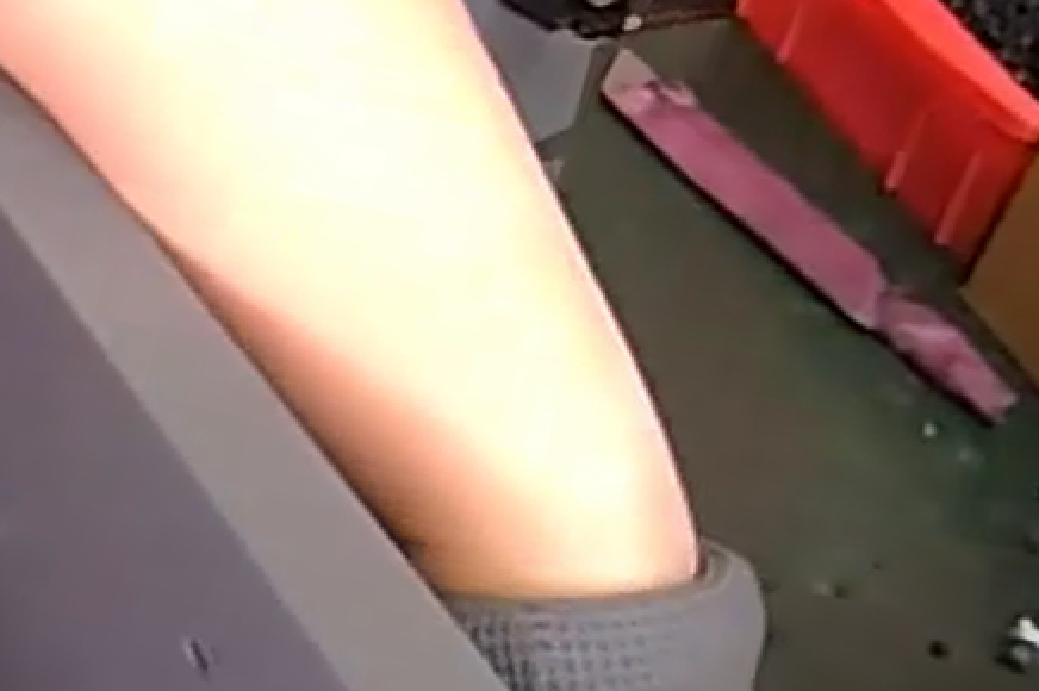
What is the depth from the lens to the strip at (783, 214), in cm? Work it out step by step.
Opposite edges: (609, 68), (1006, 416)
Actual size across the line of sight ≈ 14.1 cm
Size in the image = √((1006 − 609)² + (416 − 68)²) = 528 px
Focal length ≈ 1710 px
Depth = focal length × actual size / size in the image = 1710 × 14.1 / 528 = 45.7 cm
